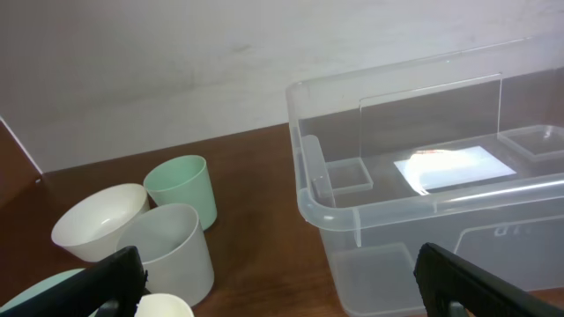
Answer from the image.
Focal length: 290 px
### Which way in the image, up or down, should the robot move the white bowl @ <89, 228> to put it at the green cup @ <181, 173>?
up

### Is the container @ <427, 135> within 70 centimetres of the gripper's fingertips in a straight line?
yes

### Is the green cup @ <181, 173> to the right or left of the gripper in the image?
left

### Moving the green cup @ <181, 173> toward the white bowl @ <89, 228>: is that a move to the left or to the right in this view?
left

